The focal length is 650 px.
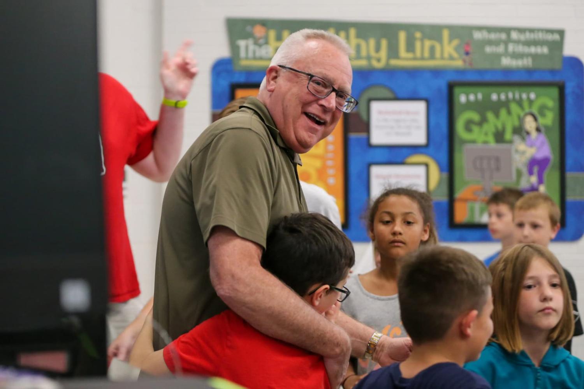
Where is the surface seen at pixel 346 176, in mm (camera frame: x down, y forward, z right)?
(-125, 4395, 367)

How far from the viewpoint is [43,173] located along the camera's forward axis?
0.44 meters

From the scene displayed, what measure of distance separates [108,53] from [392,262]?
237 cm

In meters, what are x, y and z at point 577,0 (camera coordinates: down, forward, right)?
(-1.35, 4.53, 1.98)

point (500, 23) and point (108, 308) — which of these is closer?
point (108, 308)

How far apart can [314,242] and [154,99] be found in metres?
3.10

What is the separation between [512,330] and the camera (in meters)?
2.00

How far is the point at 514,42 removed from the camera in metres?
4.51

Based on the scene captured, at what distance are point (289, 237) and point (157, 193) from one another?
119 inches

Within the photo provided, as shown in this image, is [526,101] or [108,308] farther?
[526,101]

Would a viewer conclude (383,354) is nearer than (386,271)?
Yes

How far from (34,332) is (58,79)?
0.18m

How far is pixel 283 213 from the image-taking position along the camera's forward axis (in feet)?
4.89

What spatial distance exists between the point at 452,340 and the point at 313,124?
62cm

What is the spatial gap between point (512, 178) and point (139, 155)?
288 cm

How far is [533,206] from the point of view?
11.8 ft

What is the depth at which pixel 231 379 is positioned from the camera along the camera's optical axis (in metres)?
1.35

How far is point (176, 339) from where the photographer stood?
1453 millimetres

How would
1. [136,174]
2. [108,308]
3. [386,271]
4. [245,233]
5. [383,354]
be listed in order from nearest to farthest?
1. [108,308]
2. [245,233]
3. [383,354]
4. [386,271]
5. [136,174]

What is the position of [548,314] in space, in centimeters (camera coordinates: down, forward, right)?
(37, 203, 80)

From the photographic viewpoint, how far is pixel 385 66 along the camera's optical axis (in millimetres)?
4434

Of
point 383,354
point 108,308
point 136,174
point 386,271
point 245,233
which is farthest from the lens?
point 136,174

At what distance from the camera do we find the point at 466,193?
14.5 ft
